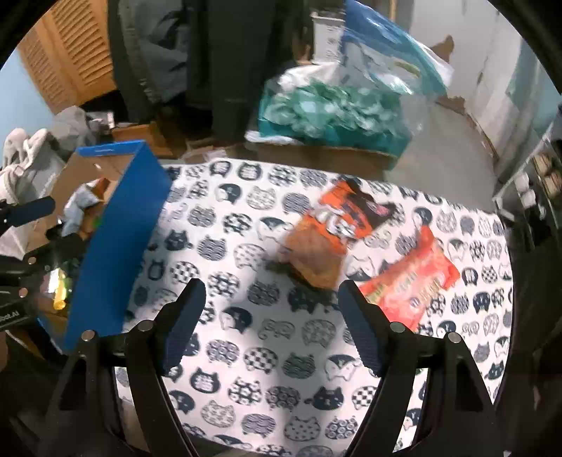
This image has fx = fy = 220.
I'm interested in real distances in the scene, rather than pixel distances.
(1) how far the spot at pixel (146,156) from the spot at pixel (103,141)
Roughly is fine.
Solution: 80 centimeters
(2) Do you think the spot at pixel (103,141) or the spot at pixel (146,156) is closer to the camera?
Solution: the spot at pixel (146,156)
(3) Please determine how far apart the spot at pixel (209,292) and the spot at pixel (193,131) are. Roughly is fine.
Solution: 79 centimeters
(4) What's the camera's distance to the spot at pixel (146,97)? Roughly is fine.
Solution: 48 centimeters
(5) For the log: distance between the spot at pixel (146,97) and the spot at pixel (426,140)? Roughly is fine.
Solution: 127 centimeters
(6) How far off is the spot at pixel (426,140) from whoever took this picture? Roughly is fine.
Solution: 88 centimeters
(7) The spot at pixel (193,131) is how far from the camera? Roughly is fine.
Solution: 82 centimeters
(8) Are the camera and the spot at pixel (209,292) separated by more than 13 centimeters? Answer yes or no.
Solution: yes
